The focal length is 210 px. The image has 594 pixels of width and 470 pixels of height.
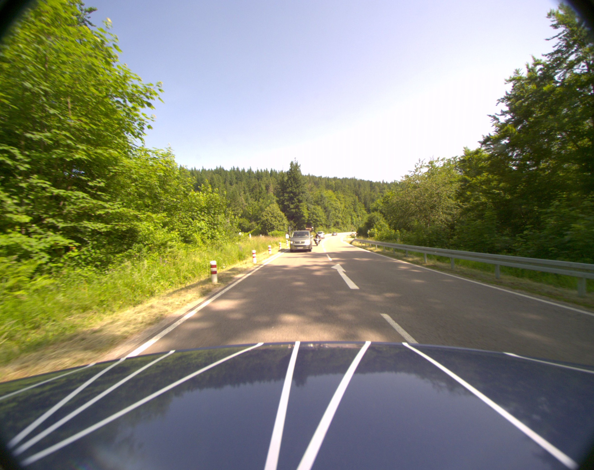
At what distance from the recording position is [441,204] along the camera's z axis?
121ft

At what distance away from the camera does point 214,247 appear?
13398 mm

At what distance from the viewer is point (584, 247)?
6.28 metres

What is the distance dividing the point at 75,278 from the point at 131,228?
2.30 meters

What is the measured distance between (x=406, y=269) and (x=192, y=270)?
9351mm

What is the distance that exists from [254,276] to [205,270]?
9.21 ft

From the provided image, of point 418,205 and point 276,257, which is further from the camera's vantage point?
point 418,205

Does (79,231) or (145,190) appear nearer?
(79,231)

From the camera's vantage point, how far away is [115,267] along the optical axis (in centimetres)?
630

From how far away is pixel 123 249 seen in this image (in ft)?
23.7

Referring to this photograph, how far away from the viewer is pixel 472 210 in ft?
83.0

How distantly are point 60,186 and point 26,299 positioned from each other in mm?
3516

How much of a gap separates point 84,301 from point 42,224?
220 cm

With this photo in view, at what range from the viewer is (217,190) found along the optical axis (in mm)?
15054

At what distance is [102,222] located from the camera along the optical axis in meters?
7.12

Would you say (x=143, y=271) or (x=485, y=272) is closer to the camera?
(x=143, y=271)

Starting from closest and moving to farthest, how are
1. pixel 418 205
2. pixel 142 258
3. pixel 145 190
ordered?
pixel 142 258 → pixel 145 190 → pixel 418 205

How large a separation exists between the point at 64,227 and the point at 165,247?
13.0 feet

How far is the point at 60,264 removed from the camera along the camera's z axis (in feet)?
16.1

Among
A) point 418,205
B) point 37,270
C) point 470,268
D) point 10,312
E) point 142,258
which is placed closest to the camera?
point 10,312

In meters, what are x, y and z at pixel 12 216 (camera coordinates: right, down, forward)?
(-6.01, -0.43, 4.38)

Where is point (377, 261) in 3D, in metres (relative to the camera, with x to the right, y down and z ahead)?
(4.57, 1.40, 12.02)

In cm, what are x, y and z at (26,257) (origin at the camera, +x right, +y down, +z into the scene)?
(-549, 41, 421)
